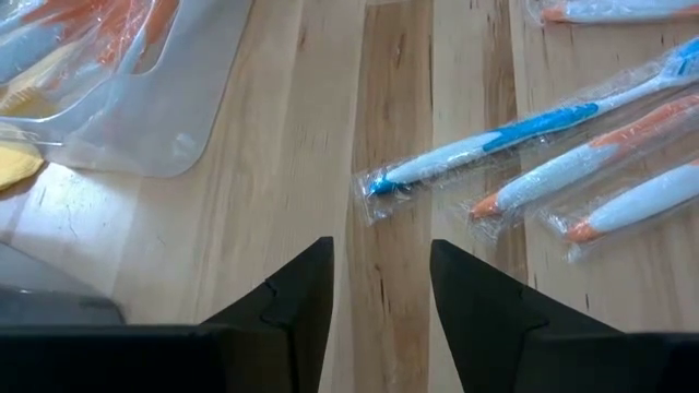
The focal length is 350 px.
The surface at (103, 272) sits 20.5 cm from the camera.
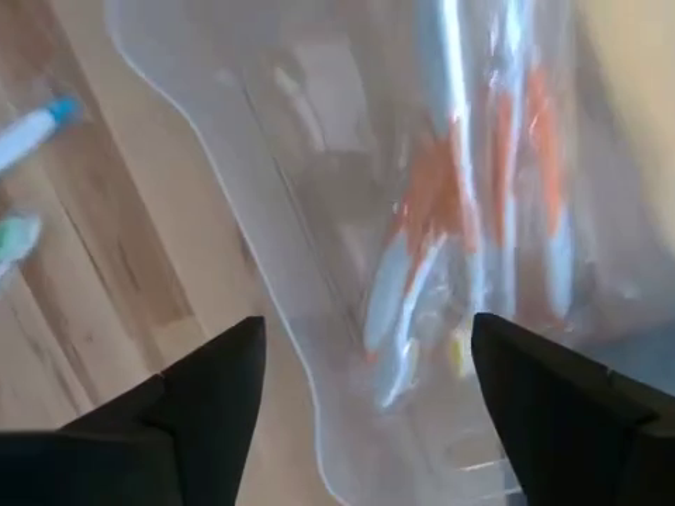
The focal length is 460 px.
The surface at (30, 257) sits 24.2 cm from the camera.
